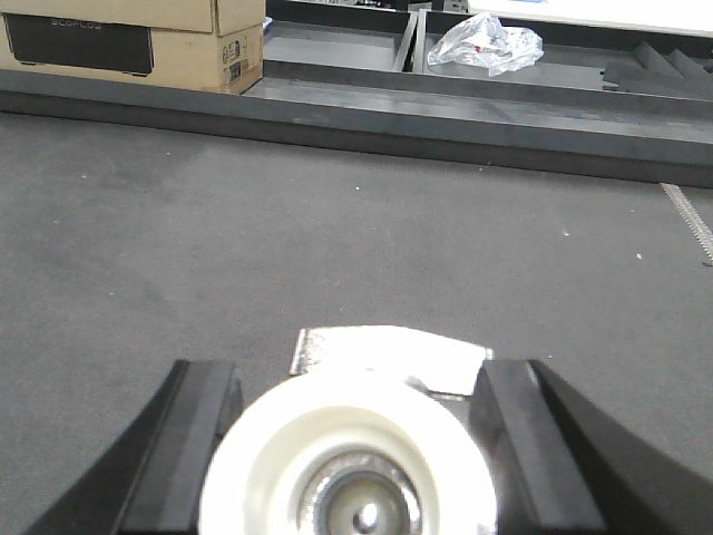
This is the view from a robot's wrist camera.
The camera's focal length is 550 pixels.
Estimate the camera's range to the spot at pixel (x=430, y=77). Use centimeters. Leave out the unit.
117
How far off is the spot at pixel (x=674, y=348) from whoever took this picture (centimeters)? Leave out the unit.
61
Find out if the spot at pixel (x=560, y=192) is farther than 36 cm from the camera
yes
From this vantage point, how far off is the spot at pixel (x=480, y=21) (centimeters)? Leave out the unit.
163
Estimate the camera's range to the spot at pixel (x=277, y=232). Use centimeters. Leave out the unit.
74
